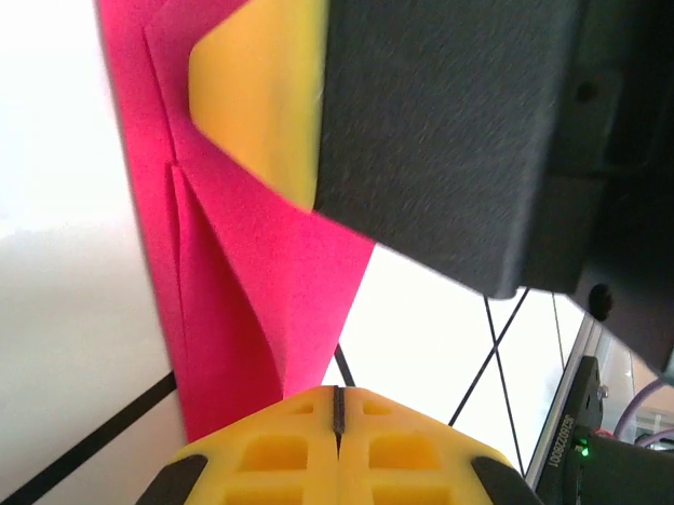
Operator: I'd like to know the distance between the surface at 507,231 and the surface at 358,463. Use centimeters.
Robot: approximately 4.0 centimeters
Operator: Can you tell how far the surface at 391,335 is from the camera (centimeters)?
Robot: approximately 15.0 centimeters
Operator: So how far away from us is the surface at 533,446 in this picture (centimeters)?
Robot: approximately 27.1 centimeters
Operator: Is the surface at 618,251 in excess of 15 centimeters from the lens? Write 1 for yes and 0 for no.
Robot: 0
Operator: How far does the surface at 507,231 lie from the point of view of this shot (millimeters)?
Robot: approximately 62 millimeters
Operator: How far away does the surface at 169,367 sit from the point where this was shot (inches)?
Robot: approximately 3.5 inches
